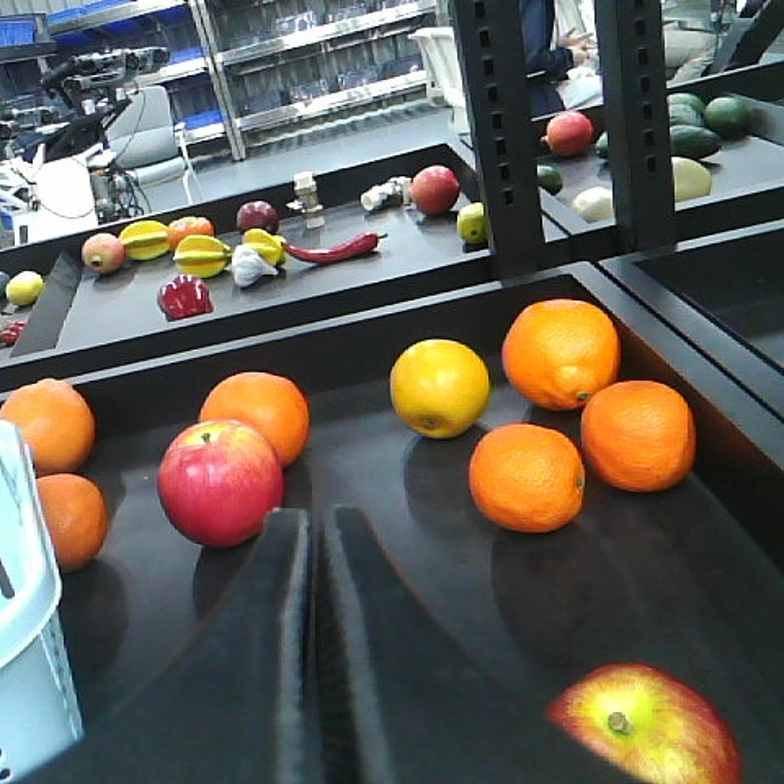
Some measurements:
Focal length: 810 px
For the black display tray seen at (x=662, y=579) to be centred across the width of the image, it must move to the left.
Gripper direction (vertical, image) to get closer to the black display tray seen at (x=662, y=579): down.
